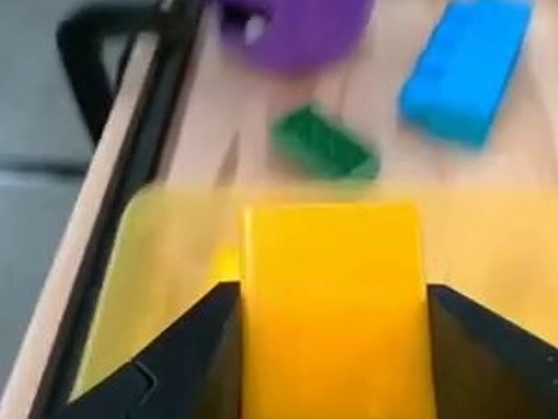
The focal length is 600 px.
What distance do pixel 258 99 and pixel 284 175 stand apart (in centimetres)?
7.4

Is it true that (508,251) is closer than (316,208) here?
No

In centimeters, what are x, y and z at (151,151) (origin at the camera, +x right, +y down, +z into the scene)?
(-7.7, -3.5, 36.1)

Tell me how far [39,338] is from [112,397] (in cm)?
24.9

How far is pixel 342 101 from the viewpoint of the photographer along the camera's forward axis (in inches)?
15.93

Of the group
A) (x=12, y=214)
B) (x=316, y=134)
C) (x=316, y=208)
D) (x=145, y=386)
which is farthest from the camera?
(x=12, y=214)

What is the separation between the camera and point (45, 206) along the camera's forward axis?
1.433 metres

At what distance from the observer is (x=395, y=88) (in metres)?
0.411

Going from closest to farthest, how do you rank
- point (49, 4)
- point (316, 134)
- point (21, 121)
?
point (316, 134) < point (21, 121) < point (49, 4)

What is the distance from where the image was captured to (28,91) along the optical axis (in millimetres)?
1708

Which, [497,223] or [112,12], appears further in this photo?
[112,12]

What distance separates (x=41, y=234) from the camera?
1380 mm

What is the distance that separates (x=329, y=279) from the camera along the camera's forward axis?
9.9 centimetres

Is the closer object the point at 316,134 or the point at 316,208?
the point at 316,208

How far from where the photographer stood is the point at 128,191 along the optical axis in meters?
0.339

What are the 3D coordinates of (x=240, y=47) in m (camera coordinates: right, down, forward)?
(-0.027, -0.112, 0.417)

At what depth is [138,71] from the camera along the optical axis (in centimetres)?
40.8

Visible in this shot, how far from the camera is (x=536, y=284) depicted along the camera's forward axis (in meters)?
0.308

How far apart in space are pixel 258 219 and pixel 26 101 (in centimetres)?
175.8

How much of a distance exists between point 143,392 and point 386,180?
303mm

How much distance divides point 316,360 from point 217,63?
366mm

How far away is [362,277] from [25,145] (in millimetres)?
1630

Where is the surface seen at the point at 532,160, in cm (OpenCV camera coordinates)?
(15.4, -3.0, 36.4)
